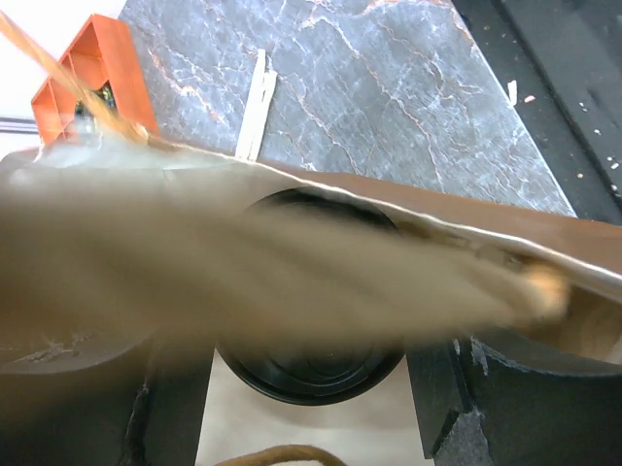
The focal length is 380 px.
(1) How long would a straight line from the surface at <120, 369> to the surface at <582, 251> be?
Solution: 25.6 cm
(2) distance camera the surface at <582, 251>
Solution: 23.1 cm
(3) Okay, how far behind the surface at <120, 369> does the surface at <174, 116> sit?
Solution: 43.8 cm
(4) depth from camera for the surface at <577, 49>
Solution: 25.2 cm
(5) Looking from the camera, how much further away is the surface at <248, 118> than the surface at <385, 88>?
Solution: 9.6 cm
